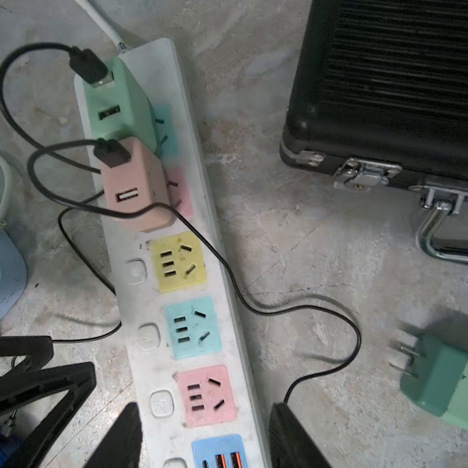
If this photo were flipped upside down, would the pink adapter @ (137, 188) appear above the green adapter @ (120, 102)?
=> yes
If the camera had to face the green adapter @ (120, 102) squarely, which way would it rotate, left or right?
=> left
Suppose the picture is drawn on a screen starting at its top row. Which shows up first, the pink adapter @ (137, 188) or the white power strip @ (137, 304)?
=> the pink adapter
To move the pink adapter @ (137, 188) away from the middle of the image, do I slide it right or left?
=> left
